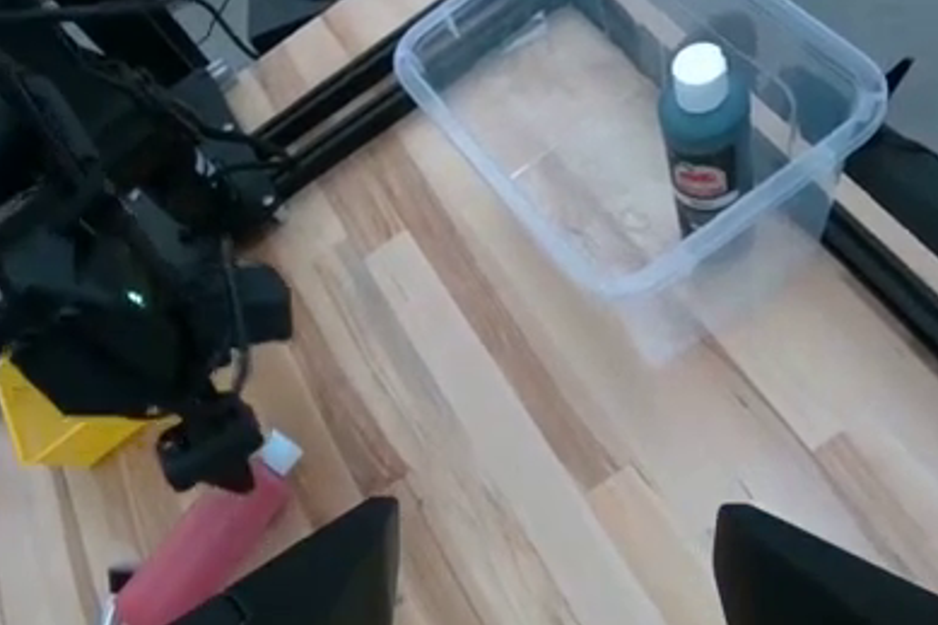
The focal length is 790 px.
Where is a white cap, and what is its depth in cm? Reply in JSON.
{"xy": [702, 83], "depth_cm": 40.6}
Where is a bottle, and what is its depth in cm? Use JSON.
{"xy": [186, 573], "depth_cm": 53.4}
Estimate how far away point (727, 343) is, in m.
0.52
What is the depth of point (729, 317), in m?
0.53
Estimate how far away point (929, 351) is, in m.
0.48
